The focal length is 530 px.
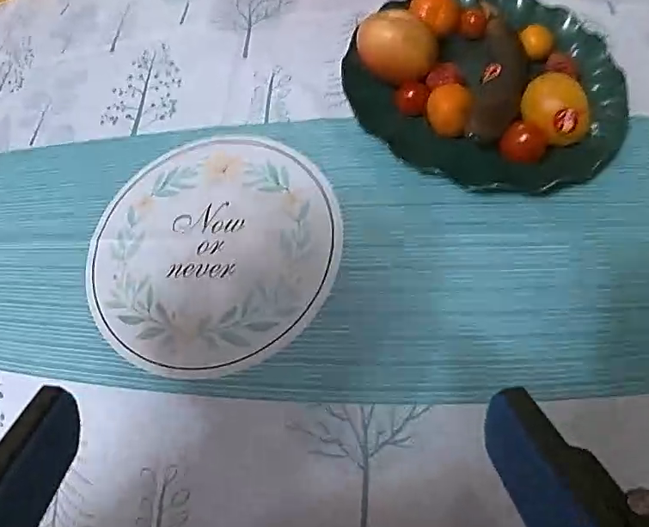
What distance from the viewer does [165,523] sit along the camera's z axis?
297mm

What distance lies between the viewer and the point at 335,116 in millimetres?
422

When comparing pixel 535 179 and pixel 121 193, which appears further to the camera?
pixel 121 193

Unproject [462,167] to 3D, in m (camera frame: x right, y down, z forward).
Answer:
(0.100, -0.069, 0.367)

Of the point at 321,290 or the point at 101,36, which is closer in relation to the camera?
the point at 321,290

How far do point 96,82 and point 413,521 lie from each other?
50.0 centimetres

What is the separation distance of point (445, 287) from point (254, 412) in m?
0.148

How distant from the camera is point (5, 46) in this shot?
1.884 ft

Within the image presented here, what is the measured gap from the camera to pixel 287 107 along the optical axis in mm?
435

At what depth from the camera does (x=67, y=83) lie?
1.657ft

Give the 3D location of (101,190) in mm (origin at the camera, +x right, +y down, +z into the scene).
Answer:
(-193, -63, 425)

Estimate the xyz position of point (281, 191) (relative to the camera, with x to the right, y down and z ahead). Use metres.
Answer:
(-0.033, -0.055, 0.397)

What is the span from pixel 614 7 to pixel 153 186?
0.494m

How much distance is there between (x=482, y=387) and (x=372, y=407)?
0.070 metres

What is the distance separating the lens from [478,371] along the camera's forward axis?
0.316m

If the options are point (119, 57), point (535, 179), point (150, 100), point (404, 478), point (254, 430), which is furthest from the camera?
point (119, 57)

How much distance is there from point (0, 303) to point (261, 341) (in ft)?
0.785

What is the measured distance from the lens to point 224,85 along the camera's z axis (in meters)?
0.459

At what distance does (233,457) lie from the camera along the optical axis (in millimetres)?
312

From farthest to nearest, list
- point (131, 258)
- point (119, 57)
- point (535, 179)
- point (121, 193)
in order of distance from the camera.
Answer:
point (119, 57), point (121, 193), point (131, 258), point (535, 179)

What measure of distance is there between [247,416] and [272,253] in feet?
0.385

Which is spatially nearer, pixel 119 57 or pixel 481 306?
pixel 481 306

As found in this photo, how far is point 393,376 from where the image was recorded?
32.3 cm
